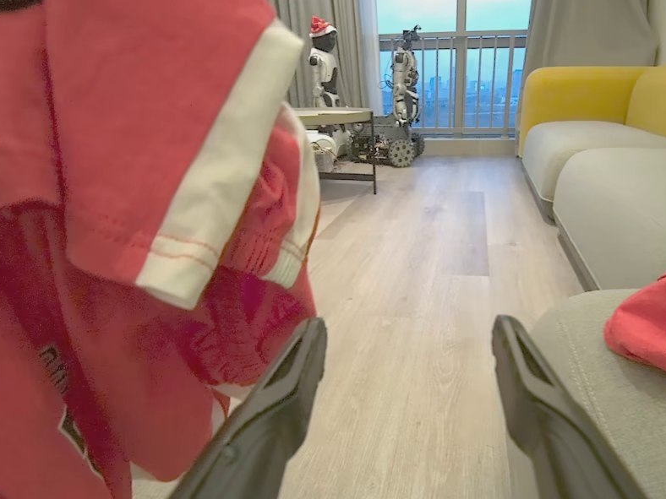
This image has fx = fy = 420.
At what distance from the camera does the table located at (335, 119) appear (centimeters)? 225.7
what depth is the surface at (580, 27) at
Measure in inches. 114.6
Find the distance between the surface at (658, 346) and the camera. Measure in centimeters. 31.9
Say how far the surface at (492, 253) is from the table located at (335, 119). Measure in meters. 1.156
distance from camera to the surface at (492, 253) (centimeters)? 153.8
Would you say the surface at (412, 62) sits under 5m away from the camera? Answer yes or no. Yes.
